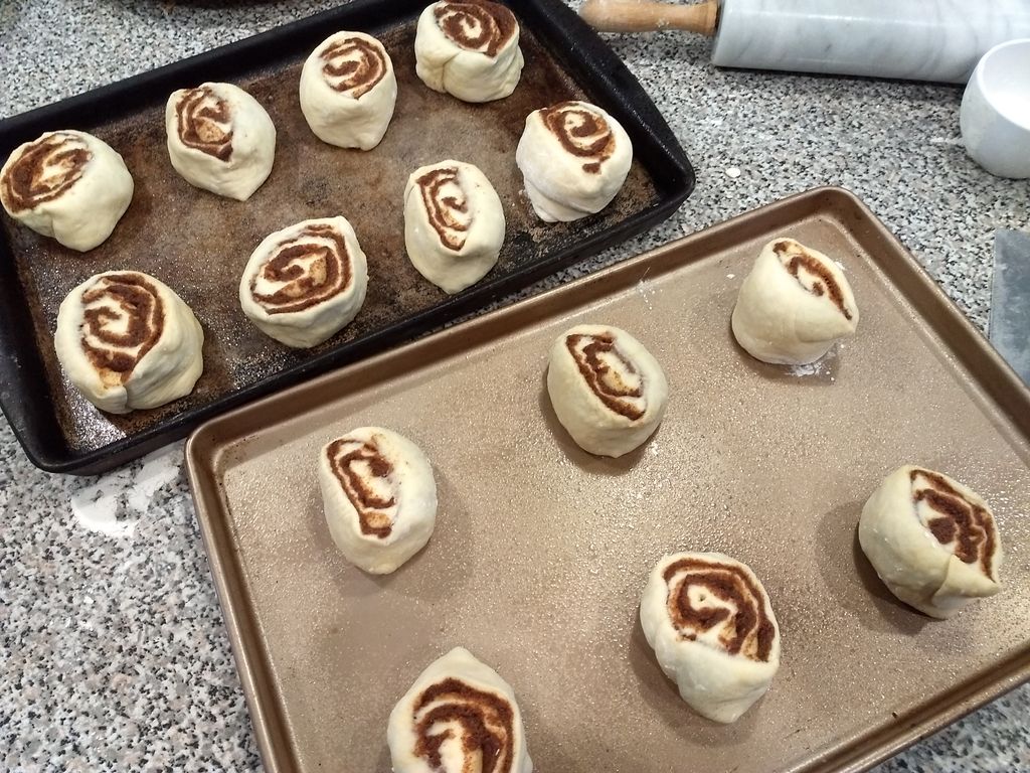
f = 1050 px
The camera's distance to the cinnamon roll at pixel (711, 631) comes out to 42.8 cm.
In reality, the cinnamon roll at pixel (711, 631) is 5.1 cm wide.
